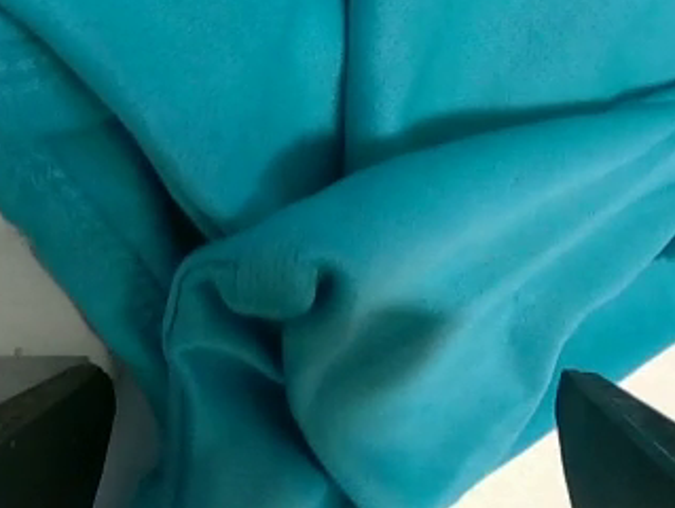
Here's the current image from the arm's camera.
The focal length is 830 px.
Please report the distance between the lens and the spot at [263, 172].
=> 137 millimeters.
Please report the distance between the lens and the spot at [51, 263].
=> 132 millimeters.
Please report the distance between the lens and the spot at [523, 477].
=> 293 millimeters.
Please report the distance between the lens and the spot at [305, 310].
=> 136 millimeters.
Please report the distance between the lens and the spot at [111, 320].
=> 141 millimeters.
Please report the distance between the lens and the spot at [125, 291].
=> 139 millimeters.
